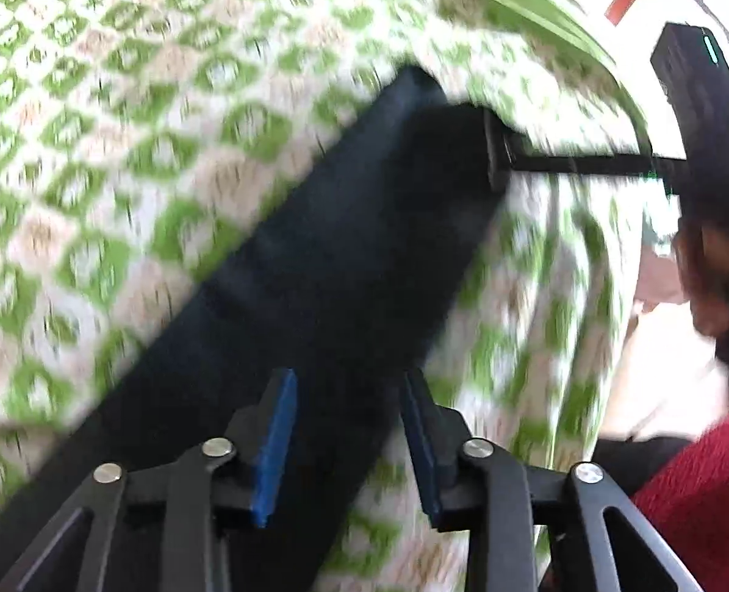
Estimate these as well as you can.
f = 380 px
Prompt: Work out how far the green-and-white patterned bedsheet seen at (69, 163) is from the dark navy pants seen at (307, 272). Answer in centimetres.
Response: ~17.7 cm

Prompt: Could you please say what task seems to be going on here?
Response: Handling or folding a dark garment

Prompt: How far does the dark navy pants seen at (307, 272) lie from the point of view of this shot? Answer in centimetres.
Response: ~18.9 cm

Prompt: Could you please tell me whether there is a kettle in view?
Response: No, there is no kettle in view.

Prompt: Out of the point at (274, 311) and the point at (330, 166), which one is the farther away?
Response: the point at (330, 166)

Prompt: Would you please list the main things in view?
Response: Patterned sheet, dark cloth, gripper jaws, another black gripper-like tool, part of a hand, red fabric

